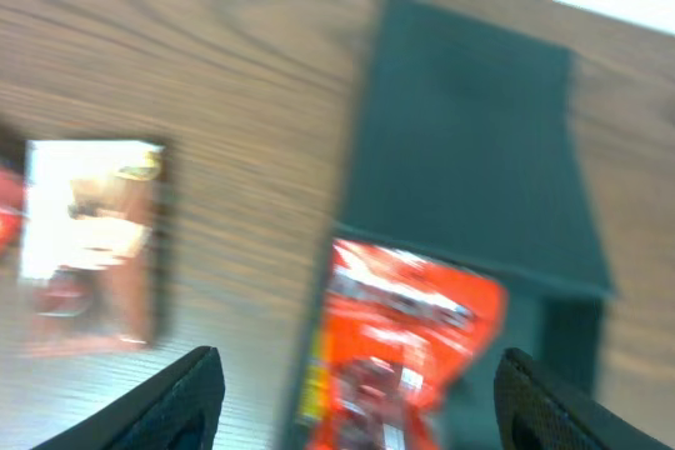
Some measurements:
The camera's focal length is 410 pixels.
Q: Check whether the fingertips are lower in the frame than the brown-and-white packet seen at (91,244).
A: Yes.
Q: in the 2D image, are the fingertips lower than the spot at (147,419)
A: No.
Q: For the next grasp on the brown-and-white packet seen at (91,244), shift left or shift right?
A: Pretty sure it's left.
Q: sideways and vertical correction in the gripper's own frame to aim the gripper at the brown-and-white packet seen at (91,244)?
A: It's 18.1 centimetres left and 6.1 centimetres down.
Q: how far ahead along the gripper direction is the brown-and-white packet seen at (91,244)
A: That'd be 17.1 centimetres.
